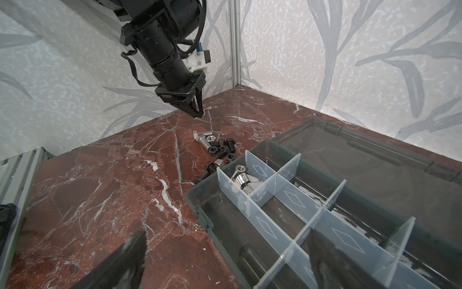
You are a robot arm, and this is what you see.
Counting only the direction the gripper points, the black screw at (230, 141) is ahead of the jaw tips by 291 millimetres.
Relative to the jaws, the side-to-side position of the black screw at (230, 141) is 17 millimetres to the right.
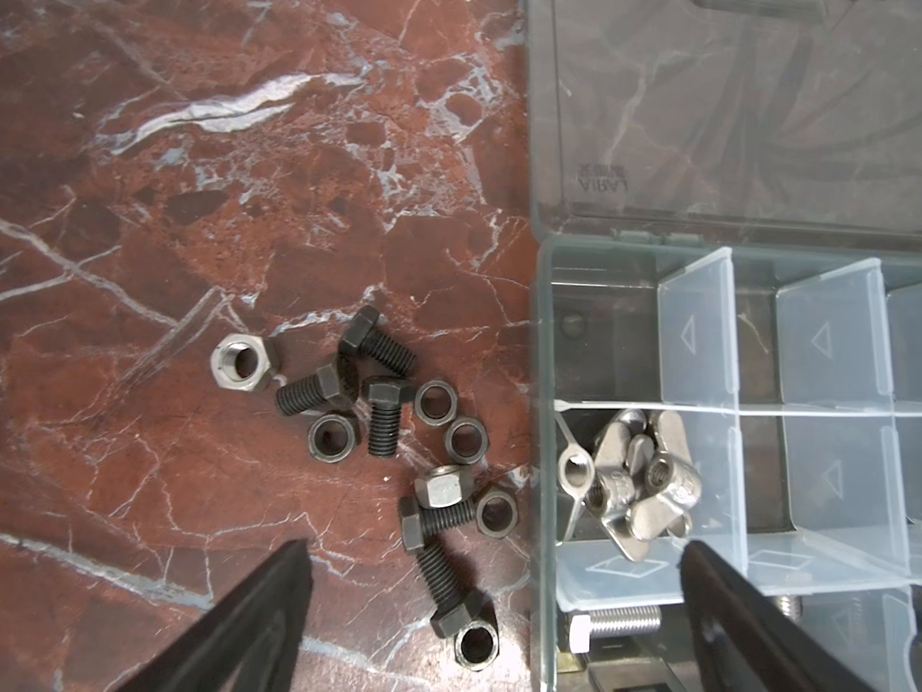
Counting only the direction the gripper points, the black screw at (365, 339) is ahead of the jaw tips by 100 millimetres.
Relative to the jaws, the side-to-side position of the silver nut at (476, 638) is 10 millimetres to the left.
